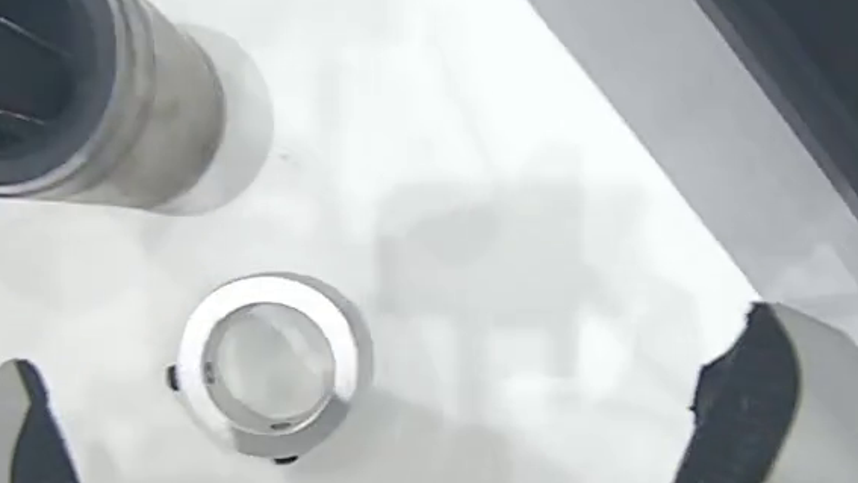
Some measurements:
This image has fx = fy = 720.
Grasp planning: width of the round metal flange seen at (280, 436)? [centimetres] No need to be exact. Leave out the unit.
5
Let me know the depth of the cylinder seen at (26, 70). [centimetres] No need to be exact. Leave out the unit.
16
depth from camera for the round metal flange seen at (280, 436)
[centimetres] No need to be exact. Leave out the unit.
19
